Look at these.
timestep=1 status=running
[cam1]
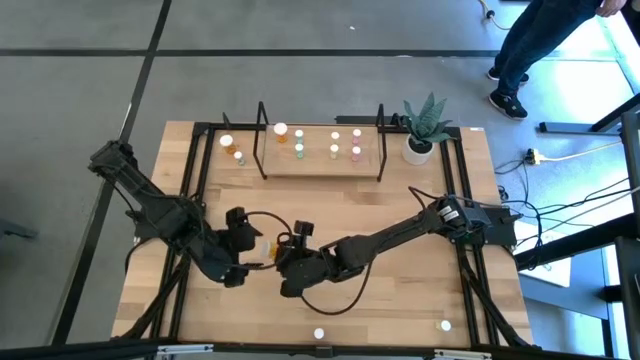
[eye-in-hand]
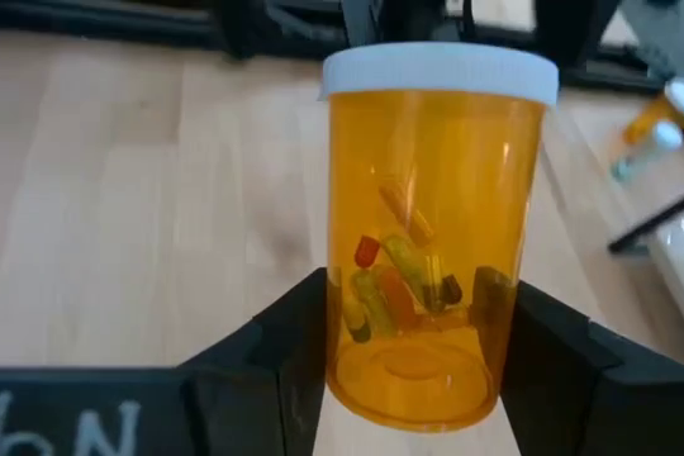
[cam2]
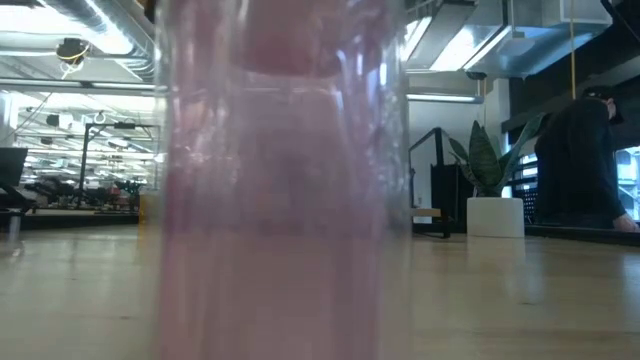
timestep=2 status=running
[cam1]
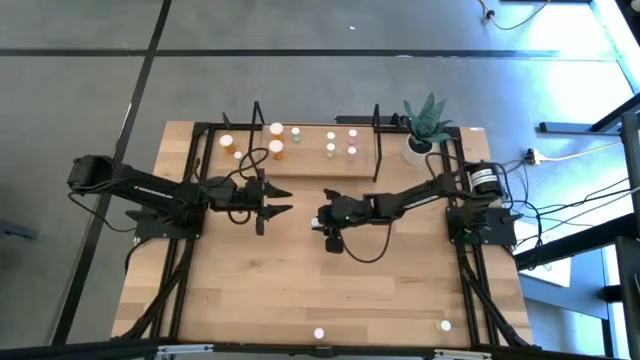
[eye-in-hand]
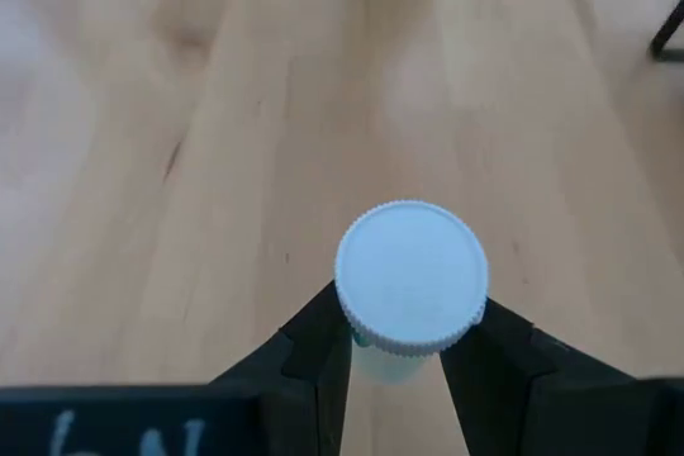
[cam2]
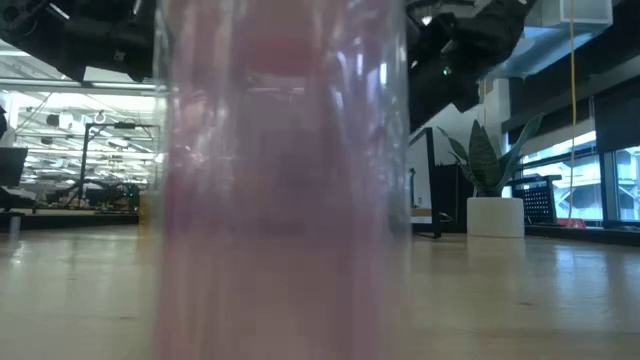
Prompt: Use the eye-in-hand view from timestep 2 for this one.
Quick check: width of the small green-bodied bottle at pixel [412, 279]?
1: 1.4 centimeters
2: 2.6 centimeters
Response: 2: 2.6 centimeters

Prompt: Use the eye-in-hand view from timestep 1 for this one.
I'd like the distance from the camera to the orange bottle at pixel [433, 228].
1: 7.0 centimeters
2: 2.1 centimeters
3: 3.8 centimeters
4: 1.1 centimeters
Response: 1: 7.0 centimeters

